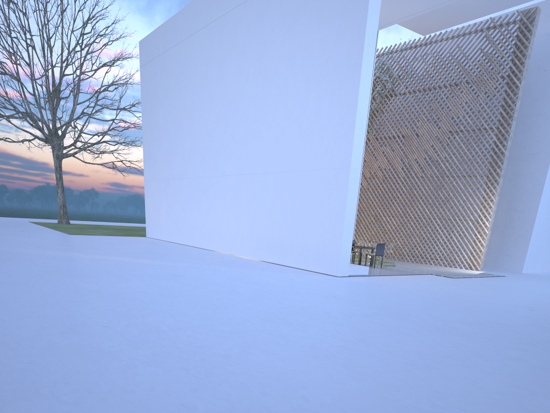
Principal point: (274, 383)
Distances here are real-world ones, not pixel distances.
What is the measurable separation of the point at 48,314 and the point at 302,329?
1777 mm

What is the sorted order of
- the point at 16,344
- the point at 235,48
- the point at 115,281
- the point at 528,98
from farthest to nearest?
the point at 528,98
the point at 235,48
the point at 115,281
the point at 16,344

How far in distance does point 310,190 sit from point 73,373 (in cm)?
534

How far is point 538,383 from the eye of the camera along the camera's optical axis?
2351 mm

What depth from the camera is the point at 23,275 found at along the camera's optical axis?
4632 mm

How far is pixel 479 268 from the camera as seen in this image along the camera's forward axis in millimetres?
8597

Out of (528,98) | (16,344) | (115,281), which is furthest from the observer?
(528,98)

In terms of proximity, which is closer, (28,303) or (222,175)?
(28,303)

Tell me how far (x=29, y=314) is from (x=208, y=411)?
2010 mm

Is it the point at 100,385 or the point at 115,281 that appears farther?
the point at 115,281

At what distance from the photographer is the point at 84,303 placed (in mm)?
3499

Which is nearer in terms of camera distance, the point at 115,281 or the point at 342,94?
the point at 115,281

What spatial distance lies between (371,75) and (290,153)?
1.56 metres

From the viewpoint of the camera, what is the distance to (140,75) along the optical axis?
10.6m

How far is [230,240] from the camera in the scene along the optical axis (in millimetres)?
8414

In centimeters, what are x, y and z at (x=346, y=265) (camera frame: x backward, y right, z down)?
(-622, 101, -167)

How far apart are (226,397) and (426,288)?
454 cm

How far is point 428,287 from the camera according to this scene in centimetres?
579

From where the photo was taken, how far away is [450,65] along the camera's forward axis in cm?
829

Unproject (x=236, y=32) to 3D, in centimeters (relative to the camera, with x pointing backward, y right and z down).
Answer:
(-725, -64, -577)

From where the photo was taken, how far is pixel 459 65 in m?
8.12

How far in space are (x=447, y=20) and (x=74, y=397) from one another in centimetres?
904

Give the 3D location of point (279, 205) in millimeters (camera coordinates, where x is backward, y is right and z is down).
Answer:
(-7034, 64, -2850)
